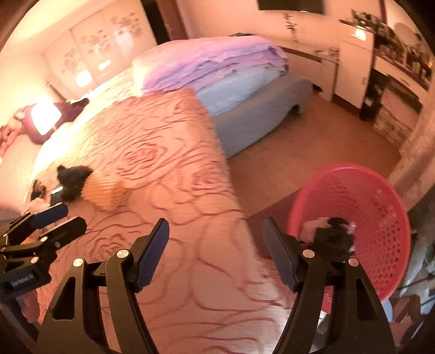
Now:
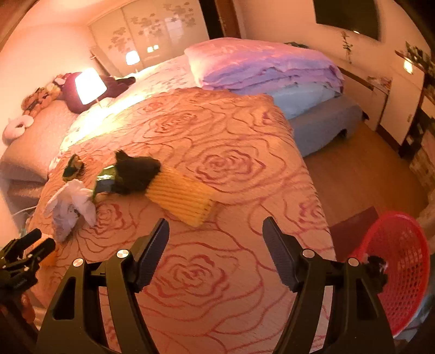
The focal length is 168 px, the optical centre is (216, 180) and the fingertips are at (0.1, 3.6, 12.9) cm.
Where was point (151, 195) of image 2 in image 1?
[84, 195]
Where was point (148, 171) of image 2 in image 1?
[81, 176]
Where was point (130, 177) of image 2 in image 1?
[69, 184]
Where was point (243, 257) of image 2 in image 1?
[144, 230]
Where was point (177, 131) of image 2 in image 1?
[108, 140]
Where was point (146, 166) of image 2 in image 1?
[79, 173]
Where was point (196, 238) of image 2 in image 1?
[114, 221]
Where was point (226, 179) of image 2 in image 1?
[136, 168]
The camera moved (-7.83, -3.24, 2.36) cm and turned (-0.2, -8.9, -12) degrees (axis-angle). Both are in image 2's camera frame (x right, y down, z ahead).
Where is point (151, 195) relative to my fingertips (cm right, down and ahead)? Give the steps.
Same point in image 1: (84, 195)
Lens distortion: too large to triangulate
Depth by eye ~ 17.9 cm
Right of the camera ~ -7.3 cm
Down from the camera ~ 1.8 cm
Offset = (right, down, depth) - fingertips = (-7.3, 1.8, 17.9) - (0.1, 3.6, 12.9) = (-7.4, -1.8, 5.0) cm
Between the fingers? no
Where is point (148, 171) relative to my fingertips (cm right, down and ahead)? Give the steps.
Same point in image 1: (81, 176)
Lens distortion: too large to triangulate
Depth by eye ~ 19.0 cm
Right of the camera ~ -8.1 cm
Down from the camera ~ -1.1 cm
Offset = (right, down, depth) - fingertips = (-8.1, -1.1, 19.0) - (0.1, 3.6, 12.9) = (-8.2, -4.7, 6.1) cm
Between the fingers? no
